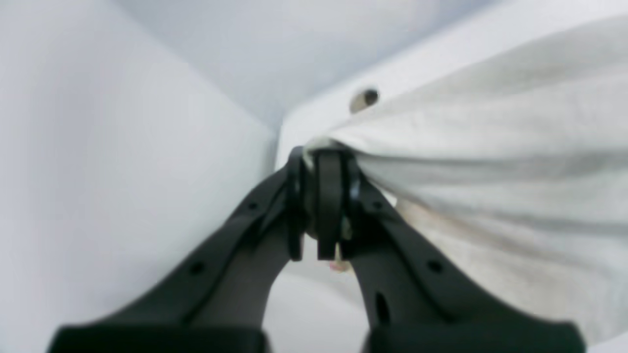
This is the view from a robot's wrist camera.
Give the depth of the surface at (286, 42) relative to the camera. Answer: roughly 0.622 metres
Give the depth of the surface at (162, 23) relative to the camera. Answer: roughly 0.601 metres
Give the depth of the surface at (186, 54) relative to the camera. Answer: roughly 0.660 metres
